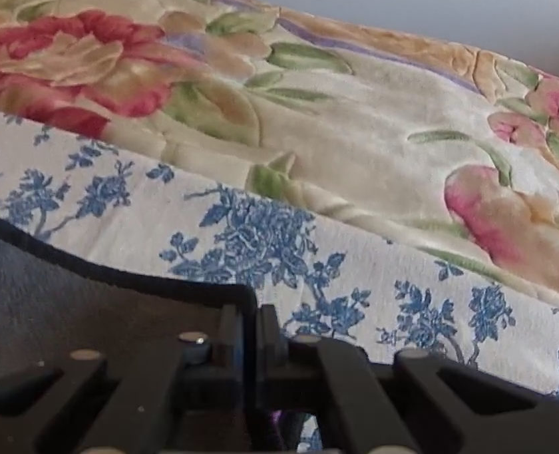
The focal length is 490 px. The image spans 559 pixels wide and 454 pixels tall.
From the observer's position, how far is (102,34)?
497 millimetres

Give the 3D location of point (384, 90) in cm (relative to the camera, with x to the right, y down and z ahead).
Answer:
(11.4, -14.4, 50.4)

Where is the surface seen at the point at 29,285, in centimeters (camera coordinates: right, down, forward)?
(-10.1, 2.5, 18.1)

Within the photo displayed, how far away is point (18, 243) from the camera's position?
0.629 ft

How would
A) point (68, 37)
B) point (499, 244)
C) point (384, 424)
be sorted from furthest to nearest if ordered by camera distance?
point (68, 37), point (499, 244), point (384, 424)

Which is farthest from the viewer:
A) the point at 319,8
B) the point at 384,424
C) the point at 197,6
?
the point at 319,8

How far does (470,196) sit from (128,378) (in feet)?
1.128

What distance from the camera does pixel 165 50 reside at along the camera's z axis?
489 millimetres

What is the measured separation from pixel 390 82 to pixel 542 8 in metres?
0.969

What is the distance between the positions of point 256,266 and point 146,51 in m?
0.330

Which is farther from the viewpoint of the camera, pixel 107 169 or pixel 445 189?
pixel 445 189

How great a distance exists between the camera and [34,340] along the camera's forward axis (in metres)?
0.159

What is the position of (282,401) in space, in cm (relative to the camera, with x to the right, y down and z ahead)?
(0.1, 3.5, 9.6)

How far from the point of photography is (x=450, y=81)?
53.8cm

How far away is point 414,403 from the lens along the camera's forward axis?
7.8 cm

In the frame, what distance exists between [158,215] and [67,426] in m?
0.199

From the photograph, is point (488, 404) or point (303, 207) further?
point (303, 207)

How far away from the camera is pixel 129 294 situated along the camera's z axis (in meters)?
0.180

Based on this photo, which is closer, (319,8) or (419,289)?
(419,289)

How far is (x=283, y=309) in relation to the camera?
8.99 inches

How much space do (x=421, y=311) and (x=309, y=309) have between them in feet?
0.199

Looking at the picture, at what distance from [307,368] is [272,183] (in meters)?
0.223

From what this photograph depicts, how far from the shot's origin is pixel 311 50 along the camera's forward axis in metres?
0.544
